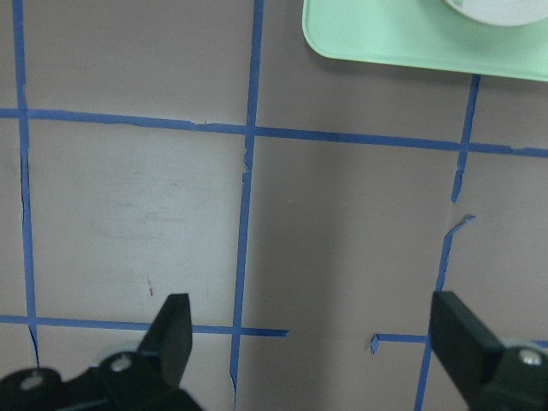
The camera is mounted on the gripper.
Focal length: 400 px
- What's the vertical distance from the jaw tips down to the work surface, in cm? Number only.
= 29.5
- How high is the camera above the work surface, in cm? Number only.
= 44.0
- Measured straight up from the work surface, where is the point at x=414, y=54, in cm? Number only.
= 0.0
